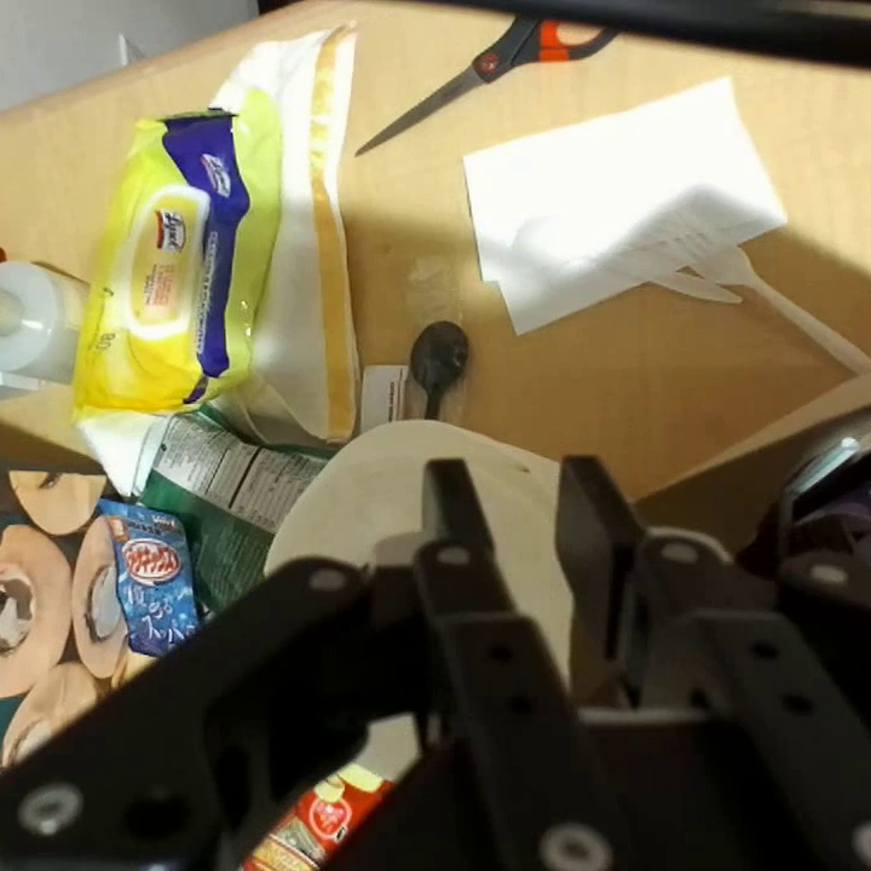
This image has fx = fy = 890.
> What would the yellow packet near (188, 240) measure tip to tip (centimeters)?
My estimate is 20.7 centimeters.
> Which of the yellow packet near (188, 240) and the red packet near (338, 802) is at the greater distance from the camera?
It's the yellow packet.
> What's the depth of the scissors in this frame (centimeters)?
Close to 56.2 centimeters.
